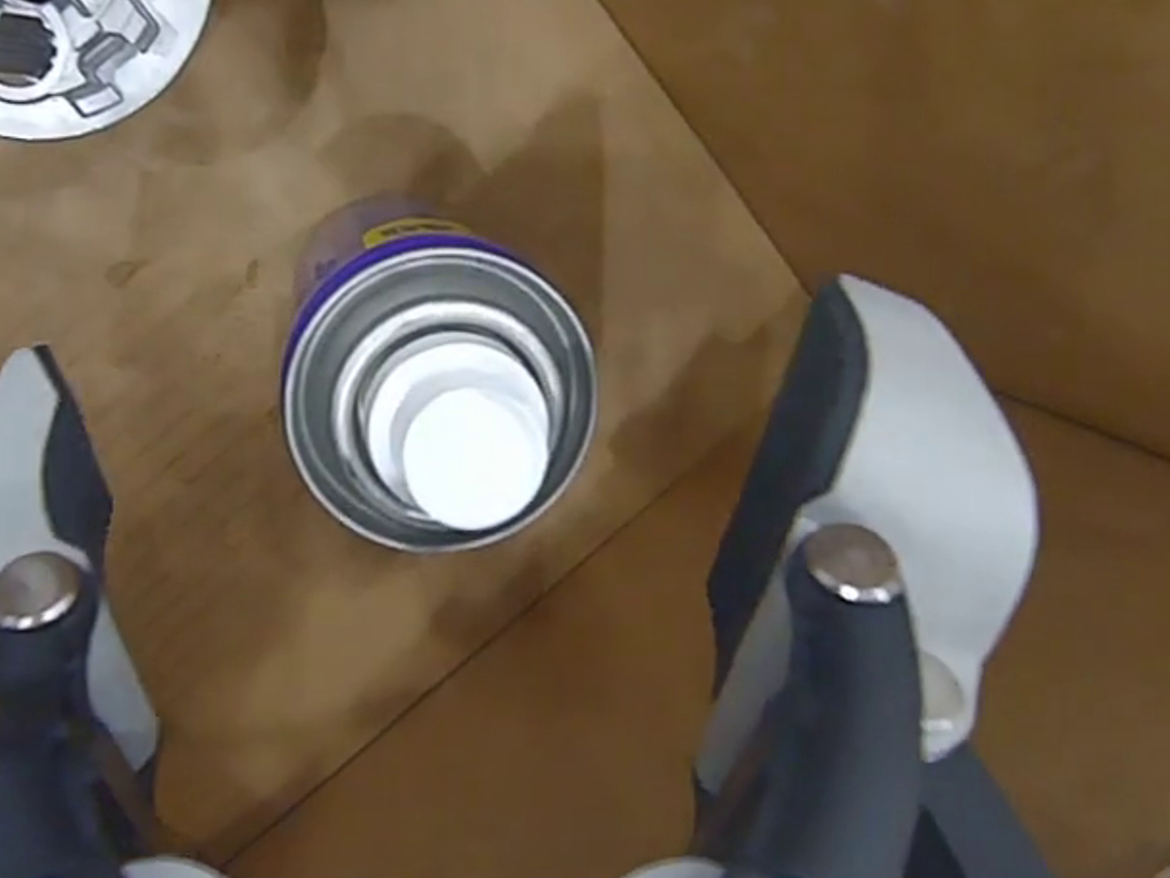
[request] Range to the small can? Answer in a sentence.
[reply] I'd estimate 12.5cm.
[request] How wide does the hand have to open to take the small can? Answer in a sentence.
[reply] It's about 4.5cm across.
